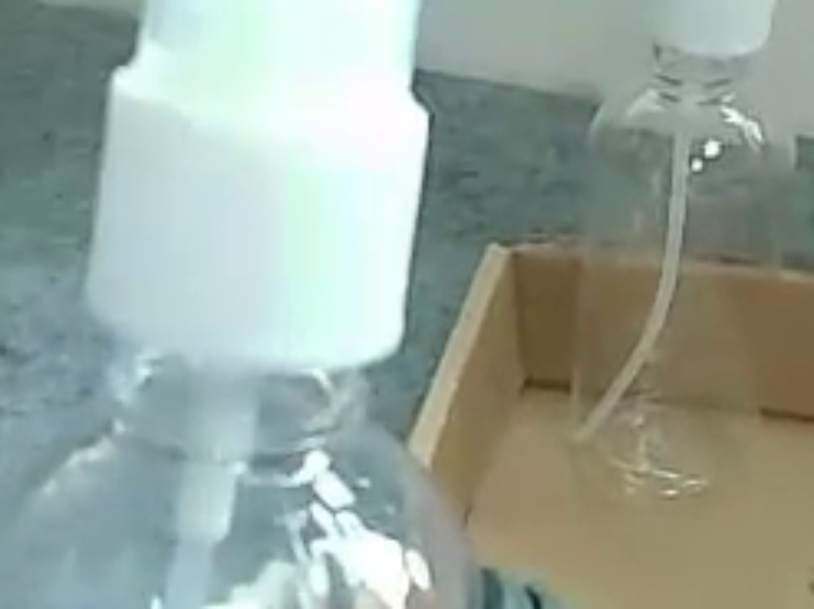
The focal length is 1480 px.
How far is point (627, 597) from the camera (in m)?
0.313
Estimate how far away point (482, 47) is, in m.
0.504
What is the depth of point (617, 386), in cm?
34.7
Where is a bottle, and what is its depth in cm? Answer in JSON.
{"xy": [683, 166], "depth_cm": 29.6}
